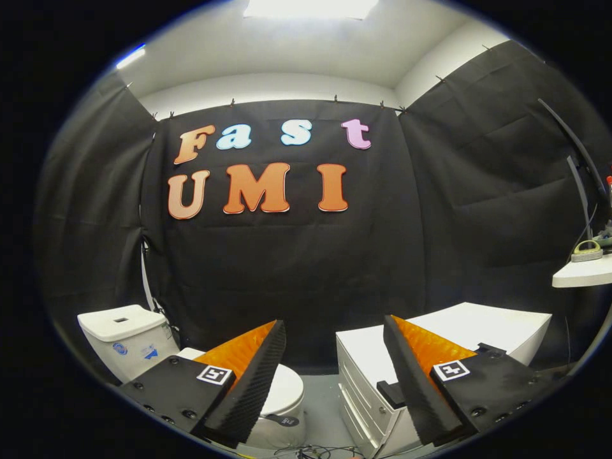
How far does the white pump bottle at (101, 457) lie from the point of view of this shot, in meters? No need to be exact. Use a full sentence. I don't see the white pump bottle anywhere in the frame.
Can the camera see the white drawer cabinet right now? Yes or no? yes
